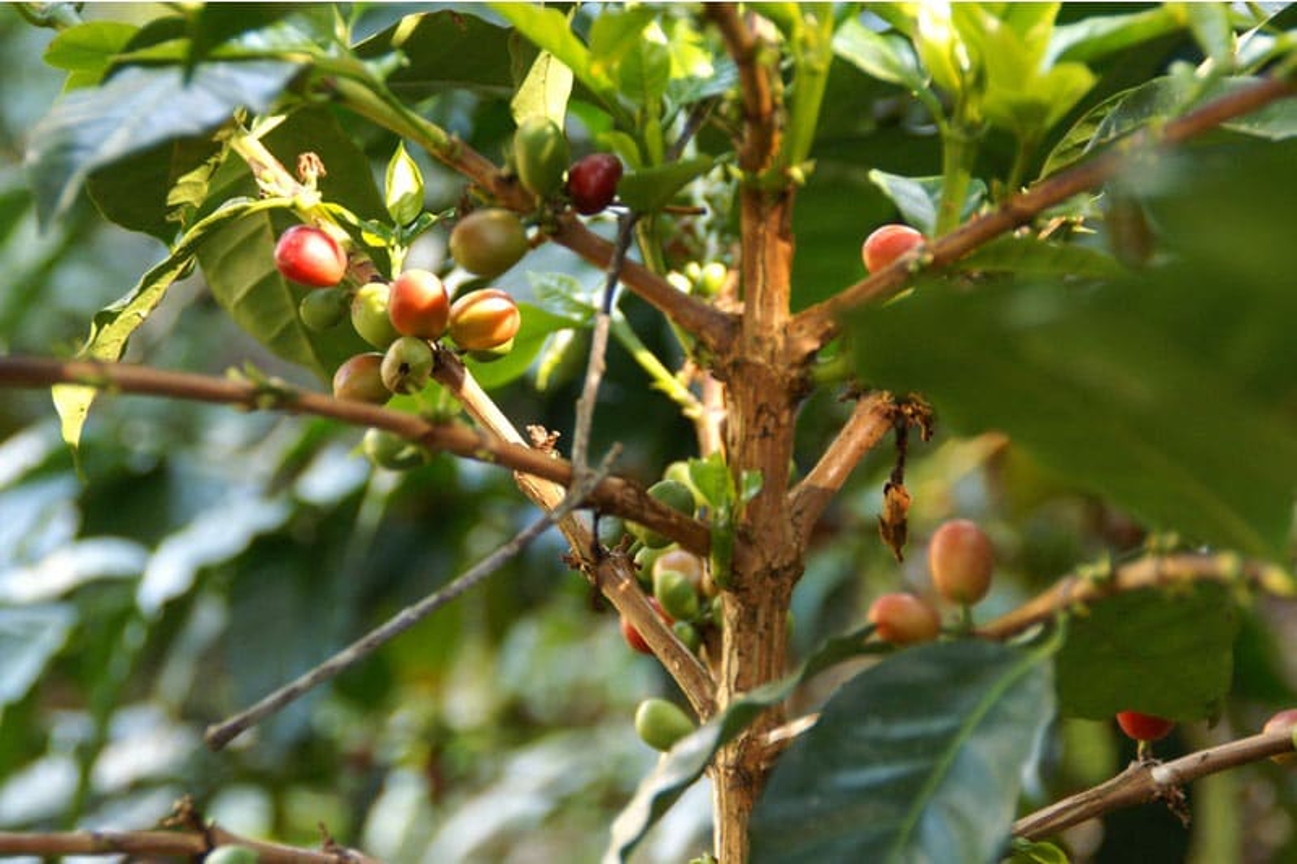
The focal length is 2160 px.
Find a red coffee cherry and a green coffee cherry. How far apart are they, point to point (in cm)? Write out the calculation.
Red coffee cherry: pixel (960, 561), depth ≈ 41.6 cm
Green coffee cherry: pixel (540, 156), depth ≈ 42.1 cm
Difference in the image plane ≈ 11.3 cm
Depth difference = 42.1 - 41.6 = 0.5 cm
Straight-line distance = √(difference in the image plane² + depth difference²) = √(11.3² + 0.5²) = 11.3 cm
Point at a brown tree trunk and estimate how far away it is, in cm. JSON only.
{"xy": [761, 516], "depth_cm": 45.0}
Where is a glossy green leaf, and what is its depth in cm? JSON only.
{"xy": [910, 759], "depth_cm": 38.9}
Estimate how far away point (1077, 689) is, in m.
0.445
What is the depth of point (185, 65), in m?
0.395
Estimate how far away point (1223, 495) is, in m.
0.357
